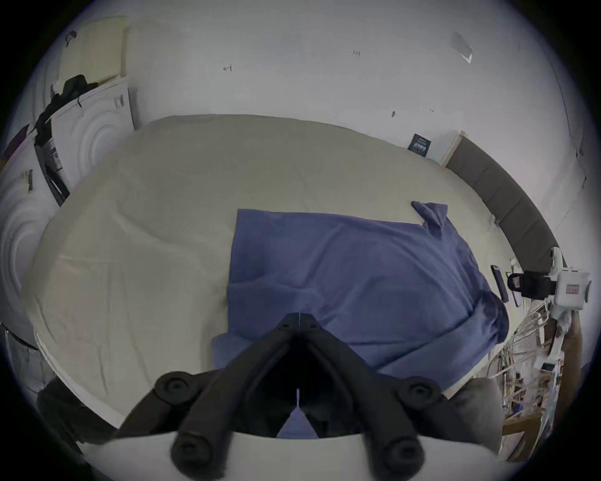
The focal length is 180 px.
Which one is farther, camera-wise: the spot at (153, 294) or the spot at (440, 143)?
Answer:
The spot at (440, 143)
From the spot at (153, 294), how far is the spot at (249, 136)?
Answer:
Approximately 56.2 cm
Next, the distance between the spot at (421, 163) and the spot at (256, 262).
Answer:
Approximately 105.3 cm
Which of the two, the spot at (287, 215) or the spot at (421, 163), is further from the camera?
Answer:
The spot at (421, 163)
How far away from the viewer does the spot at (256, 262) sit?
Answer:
Approximately 25.4 cm
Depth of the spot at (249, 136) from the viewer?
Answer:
Approximately 53.5 cm
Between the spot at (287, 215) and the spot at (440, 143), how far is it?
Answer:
Approximately 144.2 cm
